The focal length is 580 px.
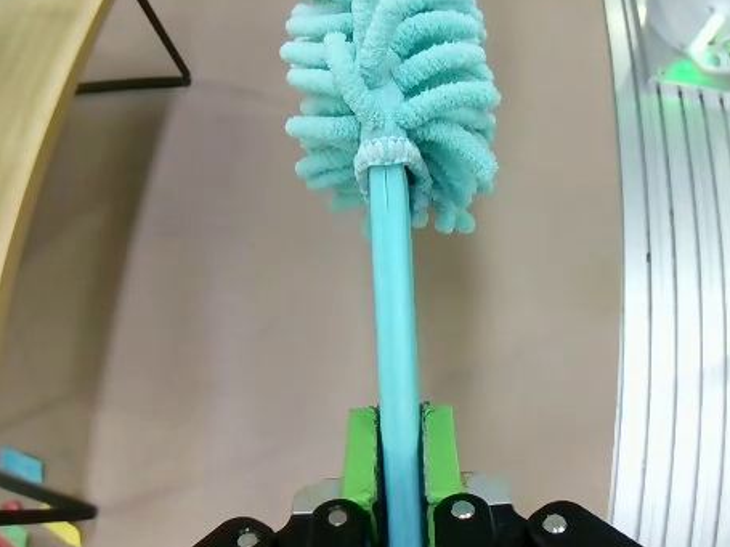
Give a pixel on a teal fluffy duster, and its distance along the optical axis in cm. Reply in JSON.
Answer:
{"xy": [390, 23], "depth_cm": 13.7}

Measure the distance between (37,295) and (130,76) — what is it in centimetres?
24.3

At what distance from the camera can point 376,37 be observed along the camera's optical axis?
136 millimetres

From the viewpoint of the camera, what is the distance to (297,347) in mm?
441

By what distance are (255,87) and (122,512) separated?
393 millimetres

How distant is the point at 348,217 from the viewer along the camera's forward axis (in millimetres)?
469

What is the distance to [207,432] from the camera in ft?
1.402

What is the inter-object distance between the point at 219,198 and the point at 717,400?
0.526 m

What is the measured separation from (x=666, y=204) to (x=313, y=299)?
41.1cm

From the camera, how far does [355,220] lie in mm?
468

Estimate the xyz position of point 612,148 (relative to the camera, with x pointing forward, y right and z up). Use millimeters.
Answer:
(462, 212, 107)

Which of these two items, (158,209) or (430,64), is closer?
(430,64)

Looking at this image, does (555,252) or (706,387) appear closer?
(555,252)

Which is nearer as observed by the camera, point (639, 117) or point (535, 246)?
point (535, 246)

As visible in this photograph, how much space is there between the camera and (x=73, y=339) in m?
0.466

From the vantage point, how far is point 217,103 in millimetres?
522

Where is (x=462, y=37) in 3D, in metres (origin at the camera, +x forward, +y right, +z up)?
(0.143, 0.026, 0.062)

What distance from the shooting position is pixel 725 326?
1.762 feet
